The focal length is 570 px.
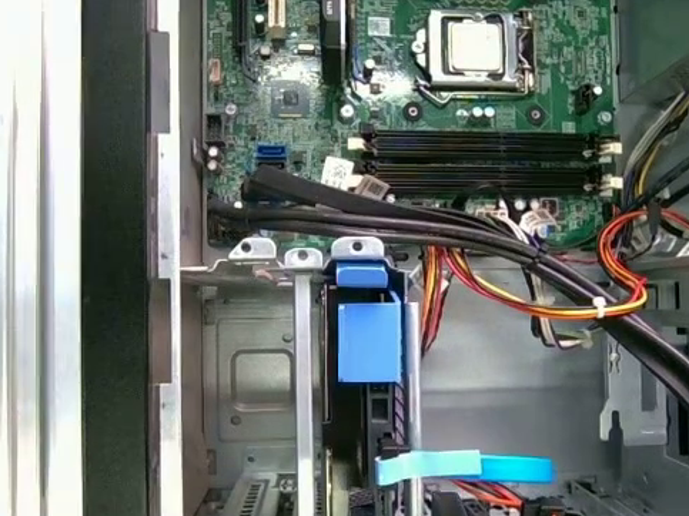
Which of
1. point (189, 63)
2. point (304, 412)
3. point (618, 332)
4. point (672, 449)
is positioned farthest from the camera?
point (672, 449)

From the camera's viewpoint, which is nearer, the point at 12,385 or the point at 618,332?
the point at 618,332

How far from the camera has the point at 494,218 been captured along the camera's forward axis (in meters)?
0.31

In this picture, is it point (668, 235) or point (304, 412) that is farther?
point (668, 235)

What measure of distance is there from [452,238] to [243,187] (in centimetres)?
11.7

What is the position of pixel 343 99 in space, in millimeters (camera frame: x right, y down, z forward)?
(-1, -94, 340)

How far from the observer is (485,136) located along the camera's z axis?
33.5cm

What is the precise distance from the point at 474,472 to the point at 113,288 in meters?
0.12

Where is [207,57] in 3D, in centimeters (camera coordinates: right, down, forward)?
(-7.9, -11.6, 33.9)

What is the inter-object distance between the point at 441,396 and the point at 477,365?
3.0 cm

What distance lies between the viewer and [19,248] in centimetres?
34.1

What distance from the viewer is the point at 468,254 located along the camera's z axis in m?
0.35

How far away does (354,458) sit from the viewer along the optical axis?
0.614ft

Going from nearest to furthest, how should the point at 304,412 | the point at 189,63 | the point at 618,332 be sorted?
the point at 304,412 → the point at 618,332 → the point at 189,63

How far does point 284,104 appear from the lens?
1.108ft

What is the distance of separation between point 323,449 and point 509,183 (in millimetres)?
209

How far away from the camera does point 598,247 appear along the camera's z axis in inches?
12.08

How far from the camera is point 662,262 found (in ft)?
0.94

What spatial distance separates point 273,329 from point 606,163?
222 mm

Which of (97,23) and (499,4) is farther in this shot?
(499,4)

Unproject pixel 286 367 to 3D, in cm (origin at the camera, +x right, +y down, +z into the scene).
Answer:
(-3.5, 6.6, 33.9)

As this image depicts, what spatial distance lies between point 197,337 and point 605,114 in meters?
0.28

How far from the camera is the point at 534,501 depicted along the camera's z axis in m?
0.20
